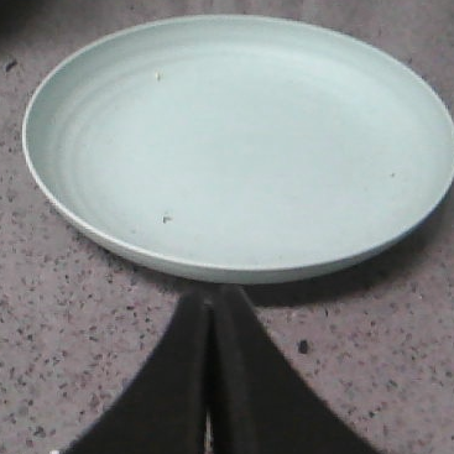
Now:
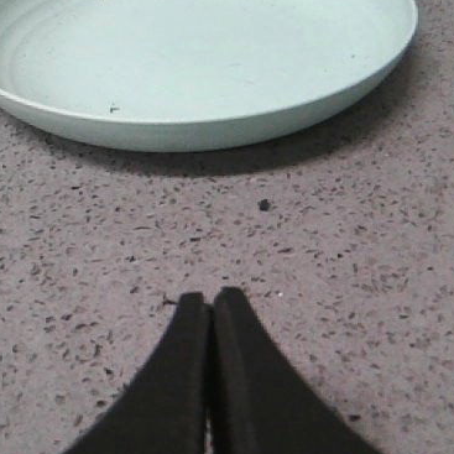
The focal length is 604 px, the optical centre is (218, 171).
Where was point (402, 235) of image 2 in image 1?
[430, 396]
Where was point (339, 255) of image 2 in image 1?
[371, 413]
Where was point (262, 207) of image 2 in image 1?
[301, 348]
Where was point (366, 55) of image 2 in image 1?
[406, 176]
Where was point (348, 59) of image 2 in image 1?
[388, 178]
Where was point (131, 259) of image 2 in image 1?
hidden
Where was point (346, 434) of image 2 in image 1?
on the gripper
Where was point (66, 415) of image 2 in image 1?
out of view
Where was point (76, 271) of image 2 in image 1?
hidden
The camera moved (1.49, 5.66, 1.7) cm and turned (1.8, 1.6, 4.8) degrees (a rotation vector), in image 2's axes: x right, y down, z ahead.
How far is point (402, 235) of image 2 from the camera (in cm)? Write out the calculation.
Match in image 1: (430, 396)
Lens distortion: small
Corrected for the turn = (430, 396) rotated by (-1.8, -1.6, -4.8) degrees = (432, 398)
Shift in y = 398 - 235 = 163 px
Pixels from centre = 398 - 171 = 227 px
Depth = (focal length * move down - pixels from centre * move ahead) / shift = (604 * 5.66 - 227 * 1.7) / 163 = (3418.64 - 385.9) / 163 = 3032.74 / 163 = 18.6 cm
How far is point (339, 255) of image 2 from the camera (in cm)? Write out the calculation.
Match in image 1: (371, 413)
Lens distortion: small
Corrected for the turn = (371, 413) rotated by (-1.8, -1.6, -4.8) degrees = (376, 420)
Shift in y = 420 - 255 = 165 px
Pixels from centre = 420 - 171 = 249 px
Depth = (focal length * move down - pixels from centre * move ahead) / shift = (604 * 5.66 - 249 * 1.7) / 165 = (3418.64 - 423.3) / 165 = 2995.34 / 165 = 18.2 cm
